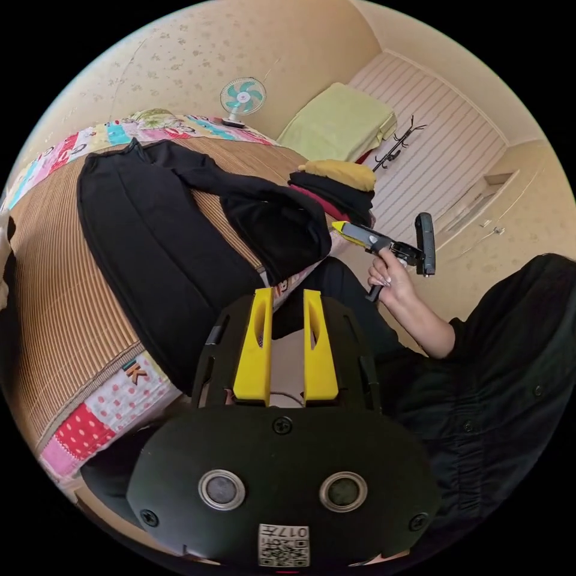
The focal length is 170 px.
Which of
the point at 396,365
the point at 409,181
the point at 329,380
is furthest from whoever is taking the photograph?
the point at 409,181

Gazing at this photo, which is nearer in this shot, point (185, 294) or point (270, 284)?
point (185, 294)

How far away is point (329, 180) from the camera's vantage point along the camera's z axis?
58.5 centimetres

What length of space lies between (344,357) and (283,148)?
146.1 cm

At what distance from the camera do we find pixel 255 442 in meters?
0.04

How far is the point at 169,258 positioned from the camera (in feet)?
0.70

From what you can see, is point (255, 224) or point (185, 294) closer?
point (185, 294)

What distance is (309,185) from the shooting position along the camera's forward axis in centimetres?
60.6

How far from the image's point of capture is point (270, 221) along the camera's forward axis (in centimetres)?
37.1

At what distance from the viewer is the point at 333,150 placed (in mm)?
1460

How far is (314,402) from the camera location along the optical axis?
0.06 meters

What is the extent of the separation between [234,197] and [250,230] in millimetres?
113

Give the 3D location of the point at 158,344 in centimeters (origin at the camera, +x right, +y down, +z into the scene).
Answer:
(-16.7, 6.2, 16.8)

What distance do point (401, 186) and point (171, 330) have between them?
8.128ft

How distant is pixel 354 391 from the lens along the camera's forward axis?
0.203 feet

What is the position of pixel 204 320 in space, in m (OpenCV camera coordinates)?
(-0.120, 0.035, 0.213)

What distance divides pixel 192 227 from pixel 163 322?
174mm

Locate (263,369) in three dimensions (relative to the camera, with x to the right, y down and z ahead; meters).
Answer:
(-0.013, 0.033, 0.070)

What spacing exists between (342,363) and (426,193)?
2479 millimetres

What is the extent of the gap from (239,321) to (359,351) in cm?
6.6

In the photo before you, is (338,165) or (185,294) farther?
(338,165)

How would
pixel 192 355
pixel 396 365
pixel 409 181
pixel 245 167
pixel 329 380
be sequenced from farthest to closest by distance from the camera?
pixel 409 181 → pixel 245 167 → pixel 396 365 → pixel 192 355 → pixel 329 380

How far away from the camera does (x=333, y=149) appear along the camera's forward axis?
1454mm
